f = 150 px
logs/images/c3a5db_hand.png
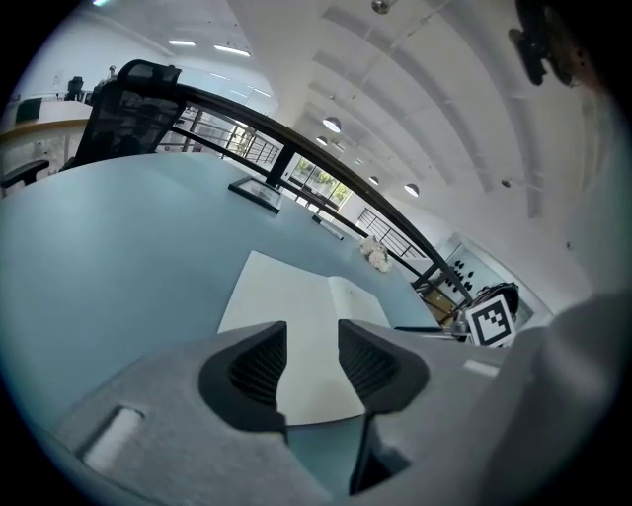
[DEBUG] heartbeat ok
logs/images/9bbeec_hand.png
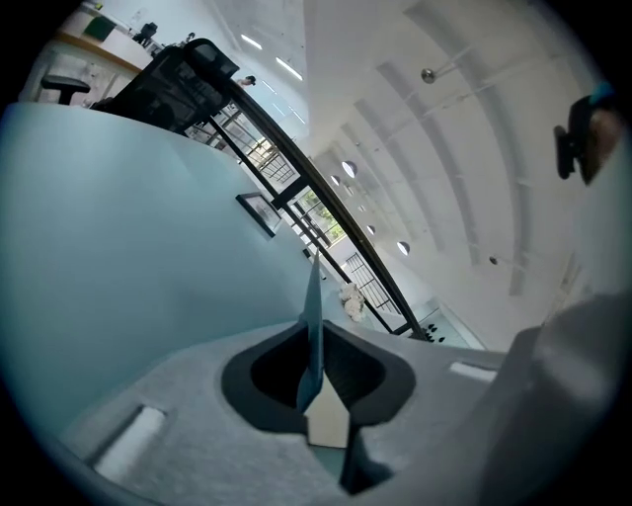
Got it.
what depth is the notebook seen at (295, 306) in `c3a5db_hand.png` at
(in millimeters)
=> about 181 millimeters
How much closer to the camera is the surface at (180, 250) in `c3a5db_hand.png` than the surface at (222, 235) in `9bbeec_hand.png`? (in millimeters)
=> 94 millimeters
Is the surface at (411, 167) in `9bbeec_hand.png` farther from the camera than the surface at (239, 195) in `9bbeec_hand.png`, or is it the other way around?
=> the surface at (411, 167) in `9bbeec_hand.png`
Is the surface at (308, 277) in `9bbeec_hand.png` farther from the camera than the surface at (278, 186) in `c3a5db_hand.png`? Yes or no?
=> no
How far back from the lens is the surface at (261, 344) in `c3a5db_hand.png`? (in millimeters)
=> about 77 millimeters
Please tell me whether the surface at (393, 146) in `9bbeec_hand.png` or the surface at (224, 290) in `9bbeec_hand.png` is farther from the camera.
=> the surface at (393, 146) in `9bbeec_hand.png`
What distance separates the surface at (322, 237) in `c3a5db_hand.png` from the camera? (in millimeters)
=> about 470 millimeters
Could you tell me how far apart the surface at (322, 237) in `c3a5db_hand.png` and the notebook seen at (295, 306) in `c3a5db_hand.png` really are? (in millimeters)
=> about 312 millimeters
